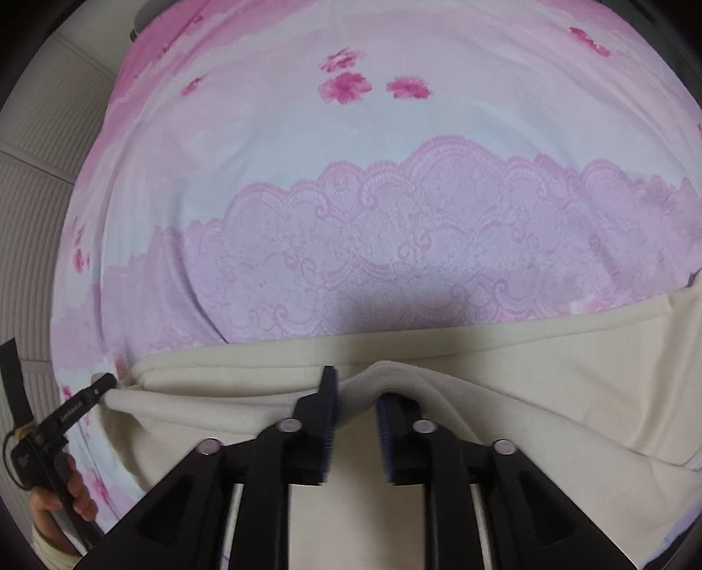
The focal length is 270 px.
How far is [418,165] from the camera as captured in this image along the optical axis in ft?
0.502

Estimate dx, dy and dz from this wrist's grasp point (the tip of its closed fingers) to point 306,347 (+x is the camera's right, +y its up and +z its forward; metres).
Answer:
(-0.034, 0.006, 0.048)

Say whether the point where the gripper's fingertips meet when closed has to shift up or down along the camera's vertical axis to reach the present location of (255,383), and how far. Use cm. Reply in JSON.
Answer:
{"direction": "down", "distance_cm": 2.4}

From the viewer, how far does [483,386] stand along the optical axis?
147 millimetres

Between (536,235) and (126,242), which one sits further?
(126,242)

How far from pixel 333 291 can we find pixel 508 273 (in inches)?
4.41

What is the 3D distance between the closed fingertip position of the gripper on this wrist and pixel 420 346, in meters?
0.050

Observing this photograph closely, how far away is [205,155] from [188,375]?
8.29 inches

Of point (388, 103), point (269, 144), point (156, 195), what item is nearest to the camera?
point (388, 103)

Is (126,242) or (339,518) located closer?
(339,518)

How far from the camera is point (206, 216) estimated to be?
0.666 feet

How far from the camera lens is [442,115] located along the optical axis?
150 mm

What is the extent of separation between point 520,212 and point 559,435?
15.4cm

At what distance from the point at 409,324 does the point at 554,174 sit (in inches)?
6.06

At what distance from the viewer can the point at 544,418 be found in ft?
0.438

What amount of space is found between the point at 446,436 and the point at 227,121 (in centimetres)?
30.5

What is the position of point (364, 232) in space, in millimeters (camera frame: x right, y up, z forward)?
(6, 43, 164)

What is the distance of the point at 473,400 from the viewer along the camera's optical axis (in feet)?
0.454

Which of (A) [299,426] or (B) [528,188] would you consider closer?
(A) [299,426]

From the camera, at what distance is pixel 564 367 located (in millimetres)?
137

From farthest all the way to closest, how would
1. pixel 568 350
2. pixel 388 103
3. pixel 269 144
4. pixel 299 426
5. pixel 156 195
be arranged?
pixel 156 195, pixel 269 144, pixel 388 103, pixel 568 350, pixel 299 426

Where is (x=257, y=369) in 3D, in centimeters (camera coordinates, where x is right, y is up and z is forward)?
(-7.2, -5.0, 18.6)

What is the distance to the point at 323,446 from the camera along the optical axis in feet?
0.245

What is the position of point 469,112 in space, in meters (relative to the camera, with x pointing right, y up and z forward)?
(0.082, 0.136, 0.146)

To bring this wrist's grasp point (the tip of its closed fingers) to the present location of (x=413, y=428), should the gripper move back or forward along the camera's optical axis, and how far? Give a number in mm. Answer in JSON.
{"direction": "back", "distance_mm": 50}

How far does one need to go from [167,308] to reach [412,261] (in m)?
0.225

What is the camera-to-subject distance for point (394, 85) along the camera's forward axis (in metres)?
0.159
